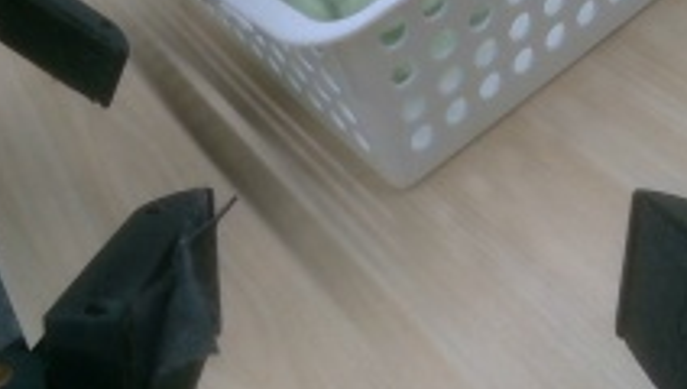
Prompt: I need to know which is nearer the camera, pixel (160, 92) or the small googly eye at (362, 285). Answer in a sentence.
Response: I can't tell, because I don't see any small googly eye.

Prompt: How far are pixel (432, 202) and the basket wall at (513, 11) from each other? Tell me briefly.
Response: 7 centimeters

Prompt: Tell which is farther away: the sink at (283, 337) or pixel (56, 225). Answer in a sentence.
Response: I can't tell, because I don't see any sink.

